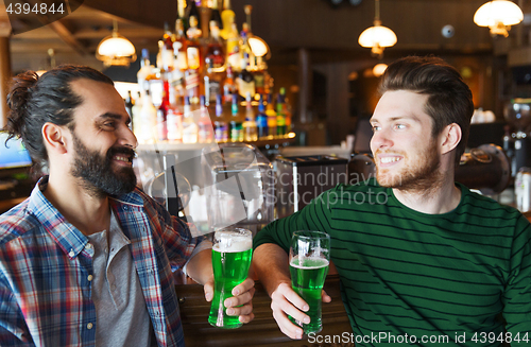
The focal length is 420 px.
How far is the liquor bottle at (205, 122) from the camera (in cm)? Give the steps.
Edge pixels: (203, 95), (205, 142)
Actual span ≈ 30.3 cm
Apparent span = √((205 - 203)² + (142 - 95)²) = 47 px
Depth = focal length · actual span / apparent span = 420 · 30.3 / 47 = 270.8 cm
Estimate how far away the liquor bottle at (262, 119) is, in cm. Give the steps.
Edge pixels: (260, 94), (264, 137)
Actual span ≈ 33.6 cm
Apparent span = √((264 - 260)² + (137 - 94)²) = 43 px
Depth = focal length · actual span / apparent span = 420 · 33.6 / 43 = 328.2 cm
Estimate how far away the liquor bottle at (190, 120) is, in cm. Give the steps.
Edge pixels: (187, 96), (188, 143)
Actual span ≈ 31.9 cm
Apparent span = √((188 - 187)² + (143 - 96)²) = 47 px
Depth = focal length · actual span / apparent span = 420 · 31.9 / 47 = 285.1 cm
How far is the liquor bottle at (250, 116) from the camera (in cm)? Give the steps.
Edge pixels: (246, 92), (252, 141)
Actual span ≈ 38.1 cm
Apparent span = √((252 - 246)² + (141 - 92)²) = 49 px
Depth = focal length · actual span / apparent span = 420 · 38.1 / 49 = 326.6 cm
